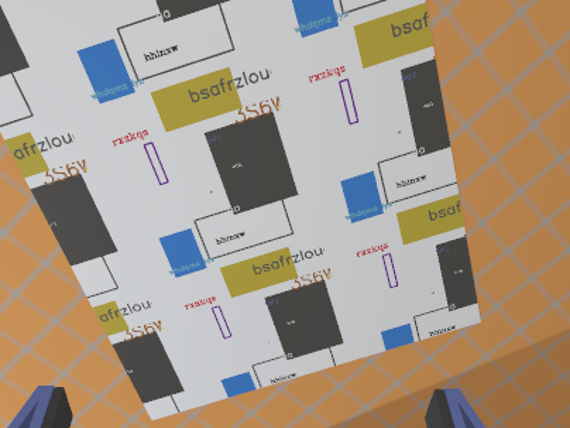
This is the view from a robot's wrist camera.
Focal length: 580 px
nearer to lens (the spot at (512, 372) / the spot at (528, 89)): The spot at (528, 89)
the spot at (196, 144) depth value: 28.8 cm
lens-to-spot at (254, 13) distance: 26.7 cm
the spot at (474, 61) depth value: 28.7 cm
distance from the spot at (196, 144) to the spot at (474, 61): 14.2 cm
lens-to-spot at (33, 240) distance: 30.0 cm
